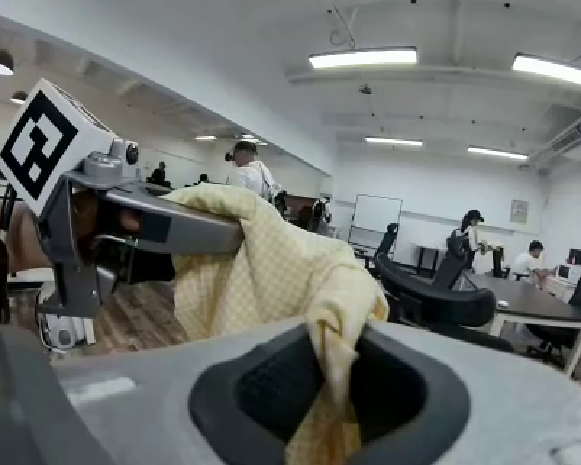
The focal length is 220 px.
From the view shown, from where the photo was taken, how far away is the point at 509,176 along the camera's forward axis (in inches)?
153.57

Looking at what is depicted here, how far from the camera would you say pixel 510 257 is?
4.028m

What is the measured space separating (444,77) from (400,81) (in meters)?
0.778

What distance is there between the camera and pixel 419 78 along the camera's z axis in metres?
2.642

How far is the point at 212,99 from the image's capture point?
285.9 cm

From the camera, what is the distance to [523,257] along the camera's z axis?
2380 mm

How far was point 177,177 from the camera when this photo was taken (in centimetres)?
702.8

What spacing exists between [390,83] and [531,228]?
17.177ft

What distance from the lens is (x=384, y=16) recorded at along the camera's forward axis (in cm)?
195.7

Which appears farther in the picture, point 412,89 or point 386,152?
point 386,152

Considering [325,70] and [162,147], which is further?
[162,147]

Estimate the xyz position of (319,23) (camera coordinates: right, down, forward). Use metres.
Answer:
(0.294, -2.969, 2.324)

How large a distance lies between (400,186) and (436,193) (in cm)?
102.2

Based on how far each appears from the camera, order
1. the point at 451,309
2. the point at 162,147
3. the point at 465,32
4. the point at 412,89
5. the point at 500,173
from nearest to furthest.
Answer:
the point at 451,309
the point at 465,32
the point at 412,89
the point at 500,173
the point at 162,147

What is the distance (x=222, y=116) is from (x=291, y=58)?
1711mm

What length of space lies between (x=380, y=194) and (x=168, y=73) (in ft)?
18.045

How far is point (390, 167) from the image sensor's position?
5566mm

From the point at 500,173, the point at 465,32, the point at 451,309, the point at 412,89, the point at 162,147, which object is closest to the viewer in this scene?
the point at 451,309

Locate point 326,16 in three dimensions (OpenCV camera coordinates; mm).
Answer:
(373, -2945, 2160)

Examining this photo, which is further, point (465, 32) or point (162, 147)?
point (162, 147)

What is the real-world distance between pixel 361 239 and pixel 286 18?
5303 millimetres

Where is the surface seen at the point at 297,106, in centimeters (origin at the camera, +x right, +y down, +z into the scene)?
(9.2, -280.2, 443.7)

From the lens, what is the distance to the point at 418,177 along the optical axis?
17.072 ft
